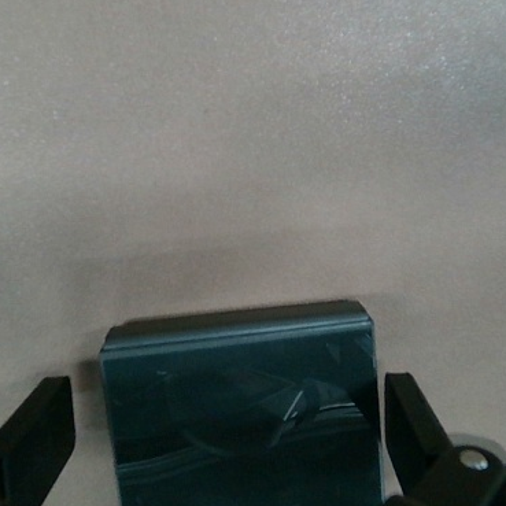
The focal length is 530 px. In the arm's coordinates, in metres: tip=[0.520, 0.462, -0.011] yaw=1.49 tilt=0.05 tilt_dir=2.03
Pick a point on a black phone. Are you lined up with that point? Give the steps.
Black phone: pixel (240, 402)
Where the gripper would land: (229, 384)
Gap right in the image ~ 0.004 m
Gap up in the image ~ 0.009 m (measured in the arm's xy plane; from this camera angle, the point appears below the landing spot)
Image right, in the arm's axes = (cos(yaw), sin(yaw)) = (cos(1.49), sin(1.49)) = (0.081, 0.997)
Image up, in the arm's axes = (-sin(yaw), cos(yaw)) = (-0.997, 0.081)
Move = gap right * image right + gap up * image up = 0.004 * (0.081, 0.997) + 0.009 * (-0.997, 0.081) = (-0.009, 0.005) m
Target = tip + move = (0.520, 0.462) + (-0.009, 0.005) = (0.511, 0.467) m
Length of the move = sqrt((-0.009)**2 + 0.005**2) = 0.010 m
Lined up (within 0.02 m)? 0.010 < 0.02, so yes
